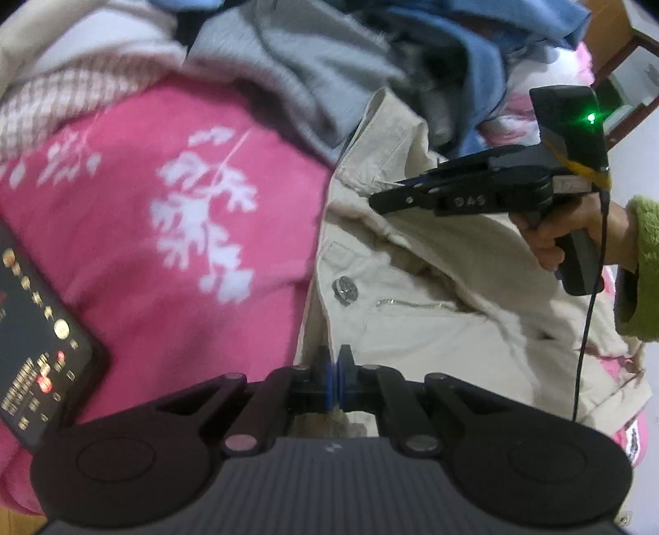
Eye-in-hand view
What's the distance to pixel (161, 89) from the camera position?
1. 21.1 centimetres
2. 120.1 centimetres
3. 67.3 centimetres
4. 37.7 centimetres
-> 1
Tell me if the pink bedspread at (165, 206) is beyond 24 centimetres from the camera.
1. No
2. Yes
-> 1
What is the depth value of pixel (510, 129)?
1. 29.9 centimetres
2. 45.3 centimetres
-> 2
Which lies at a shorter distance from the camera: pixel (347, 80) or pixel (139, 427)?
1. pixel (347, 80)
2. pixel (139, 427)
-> 2
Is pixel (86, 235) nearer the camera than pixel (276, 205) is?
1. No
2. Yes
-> 2
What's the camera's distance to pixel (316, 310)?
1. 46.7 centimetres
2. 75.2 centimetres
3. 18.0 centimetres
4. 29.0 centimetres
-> 3
